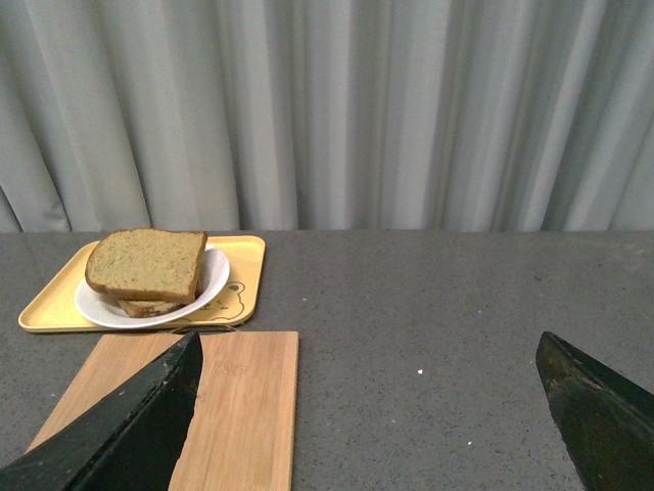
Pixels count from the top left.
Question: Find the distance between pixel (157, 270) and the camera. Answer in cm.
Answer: Looks like 51.6 cm.

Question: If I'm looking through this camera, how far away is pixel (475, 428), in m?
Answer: That's 0.398 m.

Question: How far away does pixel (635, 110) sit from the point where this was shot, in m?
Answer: Around 0.642 m.

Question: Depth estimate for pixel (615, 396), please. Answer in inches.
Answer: Approximately 3.0 in.

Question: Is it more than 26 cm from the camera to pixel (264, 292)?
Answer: Yes

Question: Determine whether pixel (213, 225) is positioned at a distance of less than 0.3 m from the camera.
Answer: No

